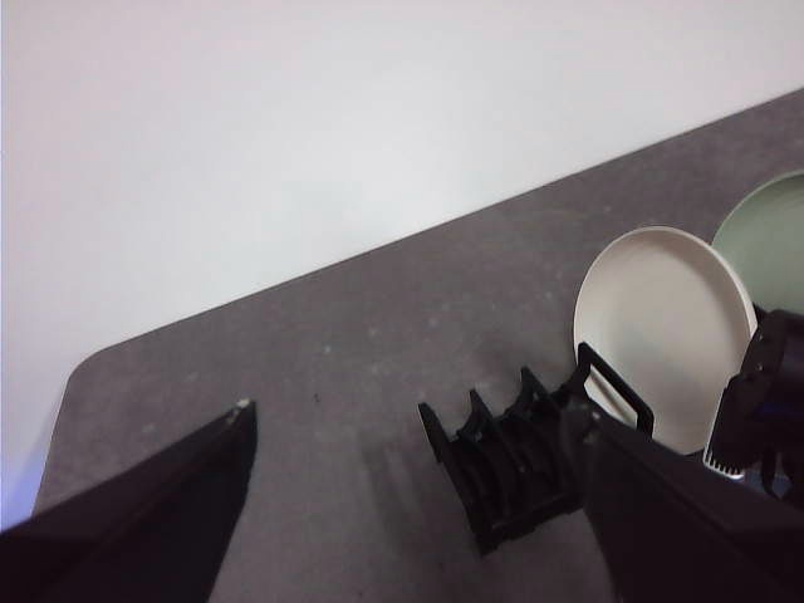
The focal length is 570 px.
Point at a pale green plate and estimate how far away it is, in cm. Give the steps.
Pixel: (773, 233)
Endpoints: (758, 187), (758, 305)
Size in the image = 305 - 187 = 118 px
Physical size ≈ 11.2 cm
Depth = focal length · physical size / size in the image = 570 · 11.2 / 118 = 54.1 cm
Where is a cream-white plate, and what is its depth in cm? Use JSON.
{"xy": [660, 327], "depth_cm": 51.4}
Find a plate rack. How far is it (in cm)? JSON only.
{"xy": [509, 459], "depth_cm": 53.2}
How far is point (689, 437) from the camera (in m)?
0.474
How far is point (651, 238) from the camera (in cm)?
49.7
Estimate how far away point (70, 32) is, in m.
0.656
